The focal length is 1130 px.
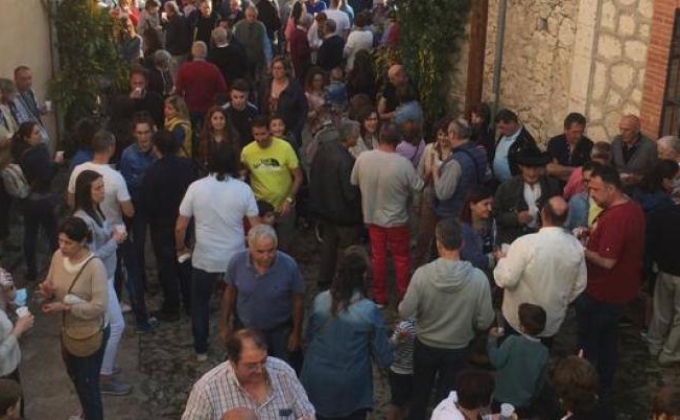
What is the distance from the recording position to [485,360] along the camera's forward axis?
754 cm

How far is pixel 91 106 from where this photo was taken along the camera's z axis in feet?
47.5

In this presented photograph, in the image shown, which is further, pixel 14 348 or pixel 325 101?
pixel 325 101

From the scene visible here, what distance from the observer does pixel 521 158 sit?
941cm

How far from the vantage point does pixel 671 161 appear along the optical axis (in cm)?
925

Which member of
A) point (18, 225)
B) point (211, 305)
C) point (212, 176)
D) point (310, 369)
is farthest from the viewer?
point (18, 225)

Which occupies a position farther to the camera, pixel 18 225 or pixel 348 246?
pixel 18 225

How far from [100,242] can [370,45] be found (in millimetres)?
6953

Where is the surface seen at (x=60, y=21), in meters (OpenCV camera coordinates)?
(-3.53, -2.38, 14.22)

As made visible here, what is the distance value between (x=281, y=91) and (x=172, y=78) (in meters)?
2.98

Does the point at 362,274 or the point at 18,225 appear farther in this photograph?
the point at 18,225

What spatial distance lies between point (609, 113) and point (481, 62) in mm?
2042

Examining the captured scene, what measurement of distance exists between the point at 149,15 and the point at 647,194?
921 cm

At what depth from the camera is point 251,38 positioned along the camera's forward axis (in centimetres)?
1470

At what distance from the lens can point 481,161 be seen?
9721 millimetres

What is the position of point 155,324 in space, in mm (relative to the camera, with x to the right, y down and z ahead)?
(-1582, 979, 9603)

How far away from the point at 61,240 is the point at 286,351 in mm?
1721

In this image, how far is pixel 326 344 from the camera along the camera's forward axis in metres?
6.62

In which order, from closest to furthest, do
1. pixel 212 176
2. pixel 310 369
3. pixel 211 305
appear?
pixel 310 369
pixel 212 176
pixel 211 305

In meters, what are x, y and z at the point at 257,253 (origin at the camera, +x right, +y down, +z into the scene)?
(-0.54, 0.28, 7.31)

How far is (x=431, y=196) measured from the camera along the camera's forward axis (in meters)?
9.90

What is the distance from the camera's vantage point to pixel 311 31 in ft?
50.1

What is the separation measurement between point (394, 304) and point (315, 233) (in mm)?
1865
